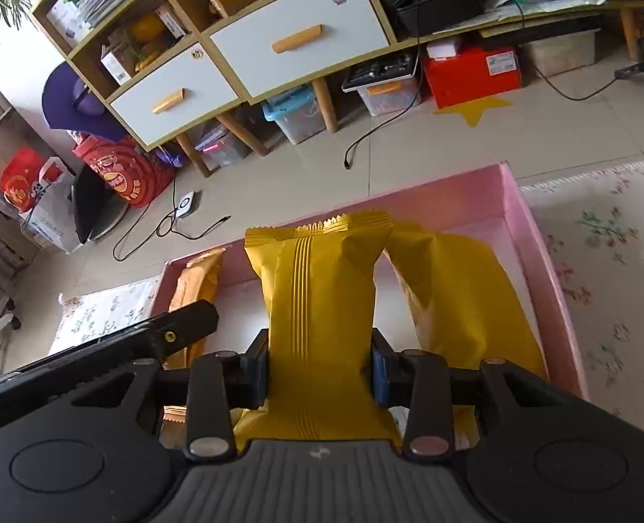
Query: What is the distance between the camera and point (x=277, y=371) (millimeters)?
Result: 114
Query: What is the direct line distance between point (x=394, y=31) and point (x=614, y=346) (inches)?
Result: 30.4
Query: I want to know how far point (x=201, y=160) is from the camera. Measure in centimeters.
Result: 109.9
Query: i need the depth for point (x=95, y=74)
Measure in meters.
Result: 0.823
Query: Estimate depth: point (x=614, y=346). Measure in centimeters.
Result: 14.3
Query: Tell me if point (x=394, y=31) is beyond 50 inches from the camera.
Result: No.
